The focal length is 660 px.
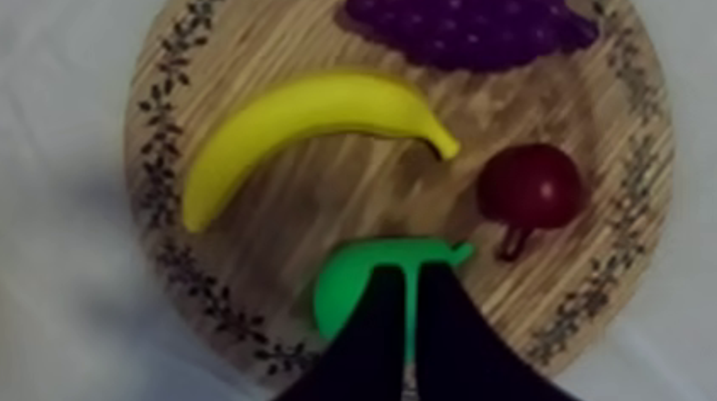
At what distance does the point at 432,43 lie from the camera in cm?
36.3

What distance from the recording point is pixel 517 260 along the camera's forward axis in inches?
15.38

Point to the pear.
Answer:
[345,296]

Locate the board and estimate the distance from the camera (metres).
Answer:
(170,62), 0.386 metres

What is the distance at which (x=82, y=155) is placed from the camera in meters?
0.399

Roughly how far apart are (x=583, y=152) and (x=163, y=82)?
263 mm

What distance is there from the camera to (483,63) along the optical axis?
0.370 meters

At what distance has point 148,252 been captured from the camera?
38.9 cm

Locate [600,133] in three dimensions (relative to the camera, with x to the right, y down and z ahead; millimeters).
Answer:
(151, -41, 390)

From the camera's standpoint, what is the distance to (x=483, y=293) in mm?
393

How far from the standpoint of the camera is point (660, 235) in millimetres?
383

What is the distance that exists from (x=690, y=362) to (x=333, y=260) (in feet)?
0.828

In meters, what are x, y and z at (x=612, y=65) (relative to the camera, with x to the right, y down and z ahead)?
(0.160, -0.085, 0.388)

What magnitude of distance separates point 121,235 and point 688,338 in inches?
14.86

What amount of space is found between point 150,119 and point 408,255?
176mm

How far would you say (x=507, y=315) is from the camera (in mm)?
389

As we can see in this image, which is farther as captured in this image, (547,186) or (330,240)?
(330,240)

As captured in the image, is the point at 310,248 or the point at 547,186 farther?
the point at 310,248
